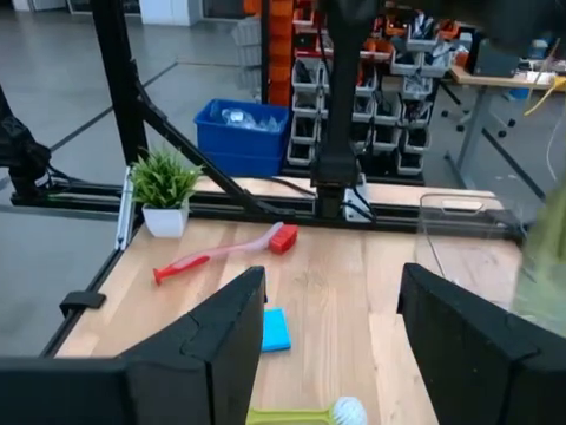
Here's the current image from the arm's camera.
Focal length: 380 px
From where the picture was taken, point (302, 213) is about 754 mm away.
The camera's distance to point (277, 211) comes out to 744 mm.
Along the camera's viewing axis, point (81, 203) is 773 mm out.
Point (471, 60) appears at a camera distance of 2064 mm.
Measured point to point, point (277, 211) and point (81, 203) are 396 mm apart.
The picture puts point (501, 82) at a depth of 2014 mm.
